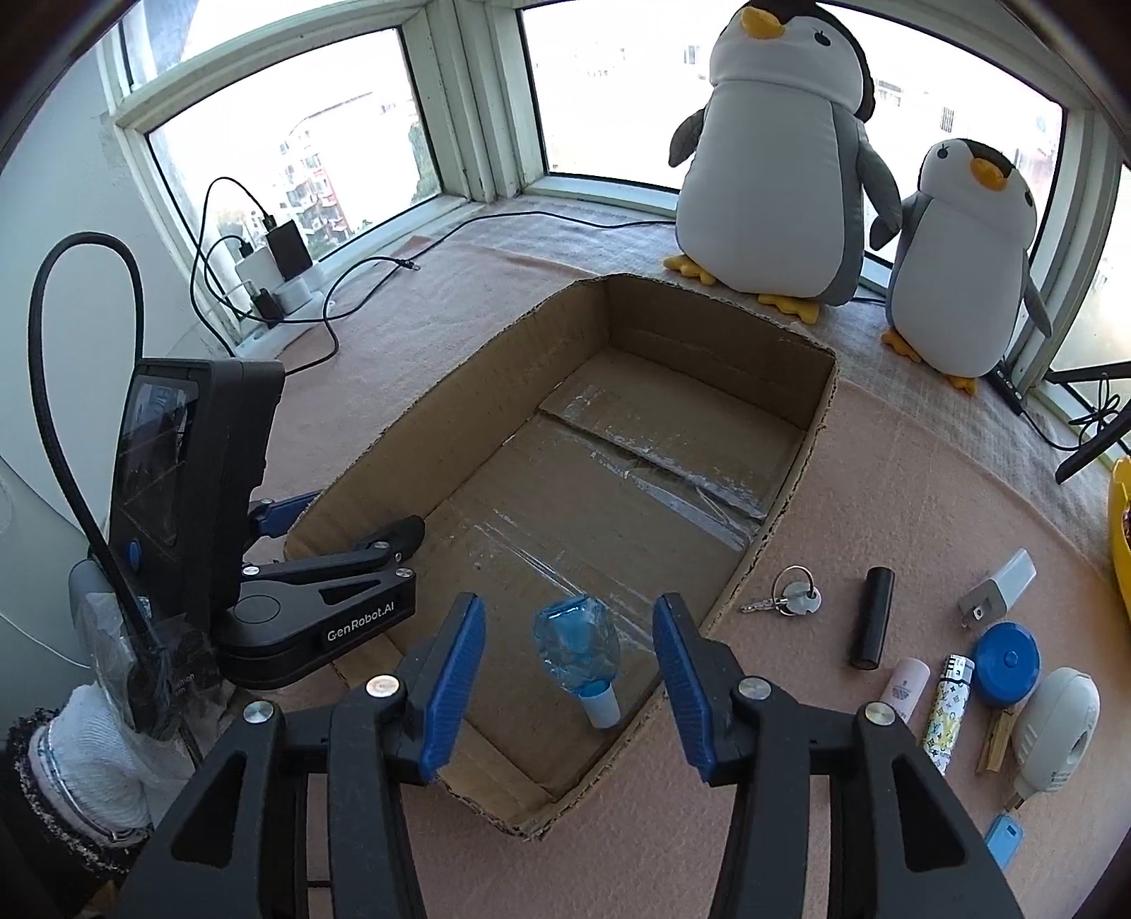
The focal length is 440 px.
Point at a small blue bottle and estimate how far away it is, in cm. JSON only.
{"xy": [577, 647], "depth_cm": 14.1}
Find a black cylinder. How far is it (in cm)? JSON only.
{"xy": [874, 619], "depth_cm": 16.7}
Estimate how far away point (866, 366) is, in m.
0.278
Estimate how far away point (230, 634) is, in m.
0.099
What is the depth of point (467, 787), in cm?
11.7
